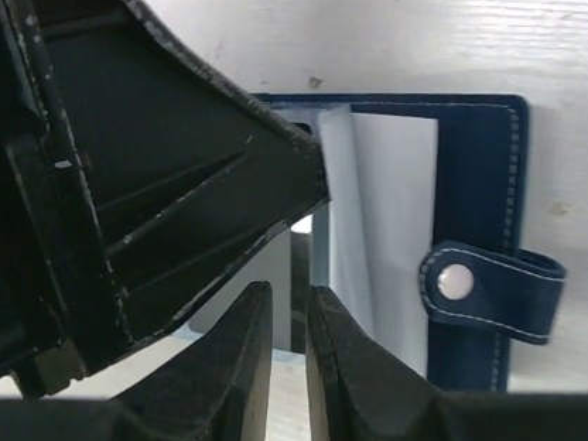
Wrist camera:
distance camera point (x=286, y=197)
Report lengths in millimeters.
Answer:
~157 millimeters
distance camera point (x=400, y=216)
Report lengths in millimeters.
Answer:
~218 millimeters
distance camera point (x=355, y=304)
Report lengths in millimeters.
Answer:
~227 millimeters
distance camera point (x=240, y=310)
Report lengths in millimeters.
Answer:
~120 millimeters
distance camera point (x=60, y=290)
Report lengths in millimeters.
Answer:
~106 millimeters
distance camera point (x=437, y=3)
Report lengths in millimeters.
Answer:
~199 millimeters
